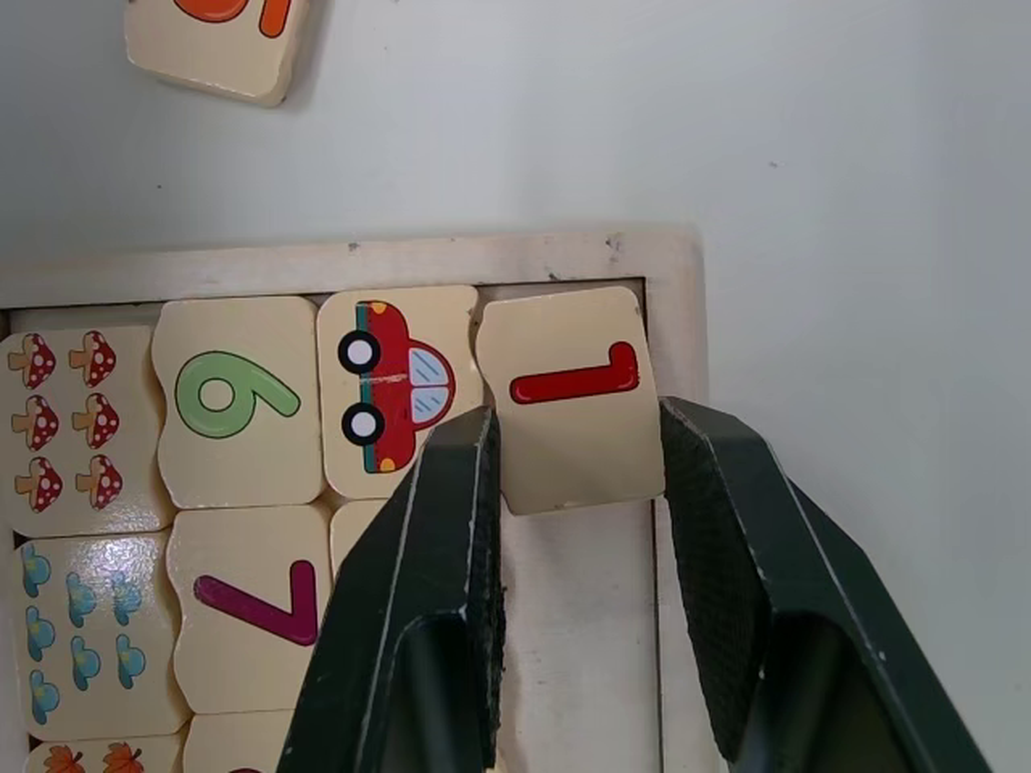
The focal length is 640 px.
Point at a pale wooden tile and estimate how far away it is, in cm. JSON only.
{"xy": [234, 358], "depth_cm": 10.9}
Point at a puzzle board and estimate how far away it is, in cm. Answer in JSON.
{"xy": [582, 611], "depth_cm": 11.4}
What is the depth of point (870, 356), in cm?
11.5
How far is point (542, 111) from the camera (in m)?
0.113
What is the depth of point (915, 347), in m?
0.116
